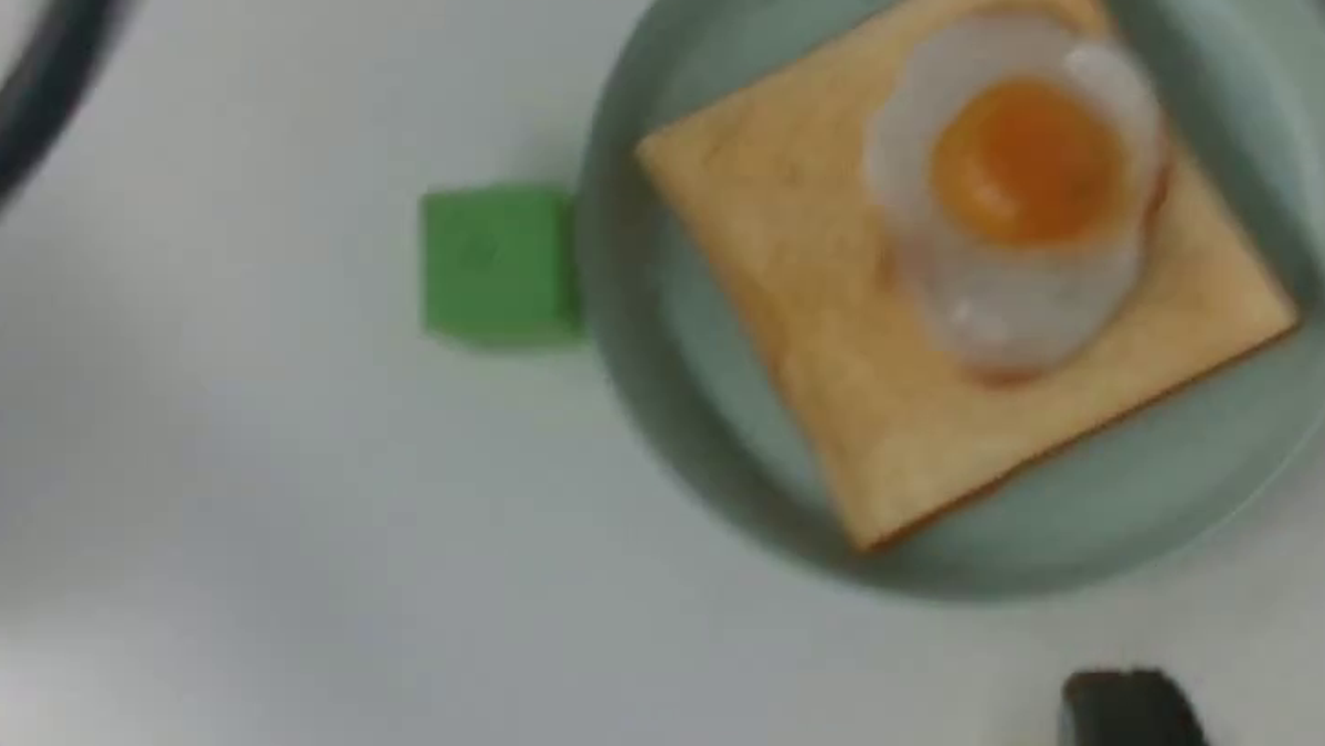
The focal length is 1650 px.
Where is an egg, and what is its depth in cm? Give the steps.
Pixel: (1018, 130)
Opposite edges: (961, 366), (1051, 21)
Apparent size = sqrt((1051 - 961)^2 + (366 - 21)^2) = 357 px
Physical size ≈ 8.3 cm
Depth = focal length * physical size / apparent size = 1650 * 8.3 / 357 = 38.4 cm
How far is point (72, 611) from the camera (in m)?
0.44
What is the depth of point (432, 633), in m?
0.42
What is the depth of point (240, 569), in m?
0.43
